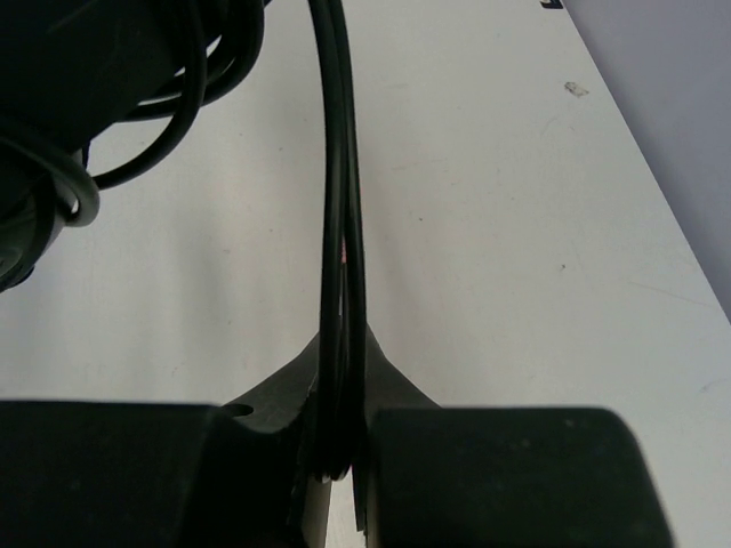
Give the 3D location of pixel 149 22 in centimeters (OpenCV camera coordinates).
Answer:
(-3.1, -3.7, 6.4)

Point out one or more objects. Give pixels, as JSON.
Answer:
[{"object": "earcup", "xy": [70, 70]}]

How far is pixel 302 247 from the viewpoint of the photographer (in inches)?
16.28

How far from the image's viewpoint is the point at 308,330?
383mm

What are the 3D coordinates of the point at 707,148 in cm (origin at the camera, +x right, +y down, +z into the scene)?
(36.9, -14.2, 47.8)

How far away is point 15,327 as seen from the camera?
344 millimetres

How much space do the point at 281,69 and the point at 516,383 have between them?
1.351 feet

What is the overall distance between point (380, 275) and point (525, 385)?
16.3 cm

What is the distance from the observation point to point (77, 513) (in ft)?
0.099

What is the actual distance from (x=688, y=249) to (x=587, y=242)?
4.90 inches

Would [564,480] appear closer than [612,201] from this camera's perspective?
Yes

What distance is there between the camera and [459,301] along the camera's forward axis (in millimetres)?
418

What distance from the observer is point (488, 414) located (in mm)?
35

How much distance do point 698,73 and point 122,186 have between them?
603mm

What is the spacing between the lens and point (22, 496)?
31mm

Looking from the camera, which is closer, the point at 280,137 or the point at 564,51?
the point at 280,137

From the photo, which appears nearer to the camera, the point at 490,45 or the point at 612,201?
the point at 612,201

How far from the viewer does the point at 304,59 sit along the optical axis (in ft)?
1.669
